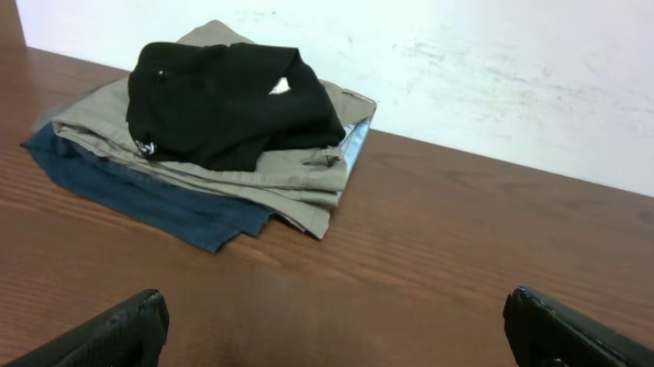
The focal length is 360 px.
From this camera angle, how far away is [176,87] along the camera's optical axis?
348 mm

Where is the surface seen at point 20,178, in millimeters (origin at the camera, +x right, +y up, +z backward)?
(-291, 5, -344)

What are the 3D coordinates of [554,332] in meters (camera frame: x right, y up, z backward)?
(0.048, -0.031, -0.073)

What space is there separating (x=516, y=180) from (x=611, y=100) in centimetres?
18.7

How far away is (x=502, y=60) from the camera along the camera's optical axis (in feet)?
1.703

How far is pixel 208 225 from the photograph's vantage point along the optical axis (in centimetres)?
32.8

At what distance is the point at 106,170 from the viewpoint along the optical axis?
332 millimetres

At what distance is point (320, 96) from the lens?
1.324 ft

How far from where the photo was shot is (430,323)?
11.76 inches

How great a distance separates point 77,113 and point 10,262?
0.441ft

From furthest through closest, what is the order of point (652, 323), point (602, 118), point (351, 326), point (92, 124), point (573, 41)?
point (602, 118)
point (573, 41)
point (652, 323)
point (92, 124)
point (351, 326)

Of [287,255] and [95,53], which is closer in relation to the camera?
[287,255]

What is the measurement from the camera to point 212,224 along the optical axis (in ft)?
1.080

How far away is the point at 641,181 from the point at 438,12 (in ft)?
1.541

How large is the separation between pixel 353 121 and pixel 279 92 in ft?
0.314

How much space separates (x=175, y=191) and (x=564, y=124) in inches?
22.82

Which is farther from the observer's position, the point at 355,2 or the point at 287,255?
the point at 355,2

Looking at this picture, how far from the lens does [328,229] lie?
14.70 inches

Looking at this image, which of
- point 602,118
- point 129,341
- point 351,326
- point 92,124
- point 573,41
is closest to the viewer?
point 129,341

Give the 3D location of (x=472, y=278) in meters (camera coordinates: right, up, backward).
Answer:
(0.146, -0.096, -0.355)

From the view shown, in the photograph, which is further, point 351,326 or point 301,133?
point 301,133

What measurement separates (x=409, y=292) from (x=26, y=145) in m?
0.377

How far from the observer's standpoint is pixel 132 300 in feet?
0.275
